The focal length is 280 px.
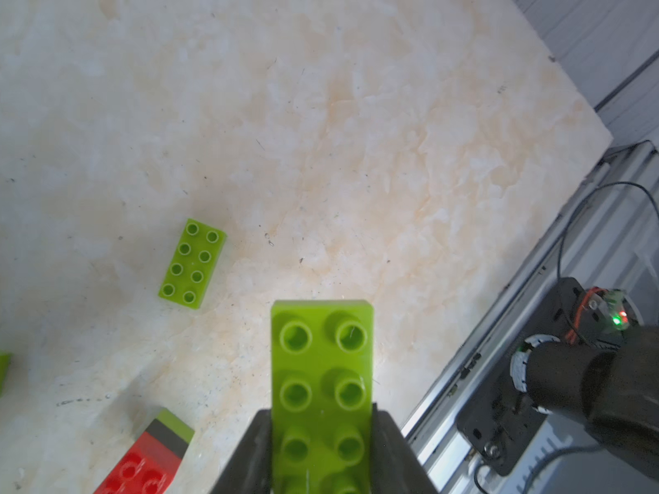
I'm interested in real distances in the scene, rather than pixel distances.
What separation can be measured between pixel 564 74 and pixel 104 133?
0.485m

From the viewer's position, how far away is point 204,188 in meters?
0.228

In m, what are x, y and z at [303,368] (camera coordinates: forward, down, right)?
(0.074, 0.031, -0.007)

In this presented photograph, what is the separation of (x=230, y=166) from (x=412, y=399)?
257 mm

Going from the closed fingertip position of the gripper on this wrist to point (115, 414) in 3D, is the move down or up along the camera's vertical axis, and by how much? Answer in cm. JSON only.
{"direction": "down", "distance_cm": 6.2}

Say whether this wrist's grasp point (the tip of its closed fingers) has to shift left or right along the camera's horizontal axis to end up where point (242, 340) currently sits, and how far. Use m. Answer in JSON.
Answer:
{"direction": "left", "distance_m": 0.067}

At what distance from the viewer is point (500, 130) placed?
1.045ft

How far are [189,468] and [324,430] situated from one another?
0.663 ft

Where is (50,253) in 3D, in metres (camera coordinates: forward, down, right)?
(0.194, 0.004, -0.207)

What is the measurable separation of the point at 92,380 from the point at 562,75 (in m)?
0.553

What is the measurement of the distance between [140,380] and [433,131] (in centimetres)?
33.8

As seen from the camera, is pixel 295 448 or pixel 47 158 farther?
pixel 47 158

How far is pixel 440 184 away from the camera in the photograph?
0.954 ft

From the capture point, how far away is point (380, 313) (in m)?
0.258

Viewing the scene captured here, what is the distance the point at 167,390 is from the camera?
0.203 metres

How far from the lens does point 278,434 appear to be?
0.242 feet

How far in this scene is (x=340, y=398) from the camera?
7.3cm

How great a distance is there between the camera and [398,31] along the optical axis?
0.972 ft

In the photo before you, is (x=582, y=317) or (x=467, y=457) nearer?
(x=467, y=457)

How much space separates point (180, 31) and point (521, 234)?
0.377m

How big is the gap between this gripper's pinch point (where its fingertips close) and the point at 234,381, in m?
0.152

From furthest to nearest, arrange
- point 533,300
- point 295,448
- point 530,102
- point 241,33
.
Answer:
1. point 530,102
2. point 533,300
3. point 241,33
4. point 295,448

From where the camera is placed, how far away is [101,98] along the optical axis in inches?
8.49

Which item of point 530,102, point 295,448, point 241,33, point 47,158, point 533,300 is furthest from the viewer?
point 530,102

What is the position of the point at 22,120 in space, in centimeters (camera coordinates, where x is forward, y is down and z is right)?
(20.0, -8.9, -23.0)

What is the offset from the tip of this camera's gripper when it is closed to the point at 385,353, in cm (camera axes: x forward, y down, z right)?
(16.3, 3.7, 5.6)

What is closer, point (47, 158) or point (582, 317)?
point (47, 158)
